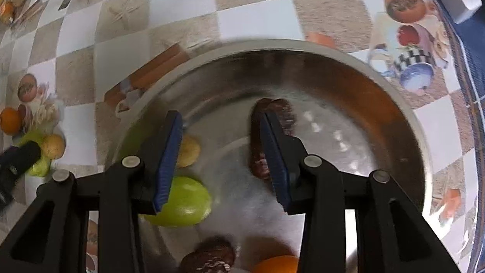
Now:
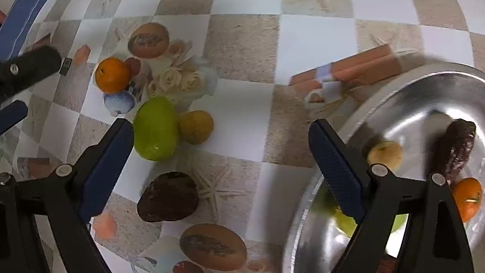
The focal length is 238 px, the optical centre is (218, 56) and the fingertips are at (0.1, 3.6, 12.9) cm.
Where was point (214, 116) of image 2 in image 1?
[65, 136]
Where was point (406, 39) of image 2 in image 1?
[198, 31]
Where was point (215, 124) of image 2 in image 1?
[67, 142]
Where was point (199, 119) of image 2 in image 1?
[50, 140]
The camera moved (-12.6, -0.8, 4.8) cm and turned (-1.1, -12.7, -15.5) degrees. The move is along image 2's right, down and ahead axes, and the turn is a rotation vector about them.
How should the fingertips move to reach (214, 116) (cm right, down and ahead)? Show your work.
Same point in image 1: (65, 136)
Lens distortion: too large to triangulate
Depth ~ 19.0 cm
Right of the camera = (x - centre x) * depth / focal length = (214 - 218) * 19.0 / 238 = -0.3 cm
Down from the camera = (y - centre y) * depth / focal length = (116 - 56) * 19.0 / 238 = 4.8 cm
Offset = (right, down, depth) - fingertips = (-0.3, 4.8, 19.0) - (0.1, 3.6, 12.9) = (-0.4, 1.2, 6.1) cm
Between the fingers? no
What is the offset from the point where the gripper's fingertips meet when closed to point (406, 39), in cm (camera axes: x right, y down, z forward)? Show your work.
Same point in image 1: (198, 31)
Lens distortion: too large to triangulate
Depth ~ 15.7 cm
Right of the camera ~ 16.1 cm
Down from the camera ~ -1.5 cm
Offset = (right, down, depth) - fingertips = (16.1, -1.5, 15.7) - (0.1, 3.6, 12.9) = (16.0, -5.1, 2.8) cm
Between the fingers? no
